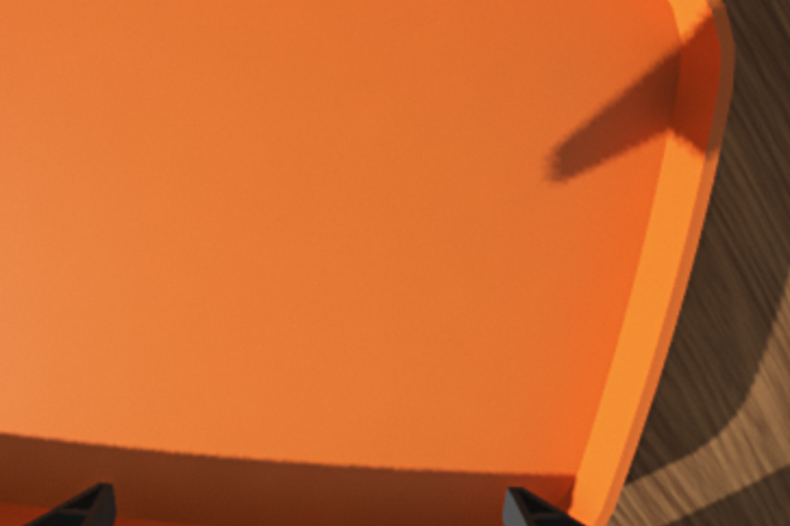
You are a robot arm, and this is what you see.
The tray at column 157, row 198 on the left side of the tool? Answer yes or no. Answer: yes
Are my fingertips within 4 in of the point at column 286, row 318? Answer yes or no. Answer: yes
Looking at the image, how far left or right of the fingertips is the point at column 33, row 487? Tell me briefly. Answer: Best guess: 2.8 in to the left.
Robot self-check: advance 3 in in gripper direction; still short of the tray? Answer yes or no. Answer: no
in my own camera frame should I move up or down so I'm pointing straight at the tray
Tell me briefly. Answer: Up from the camera's view.
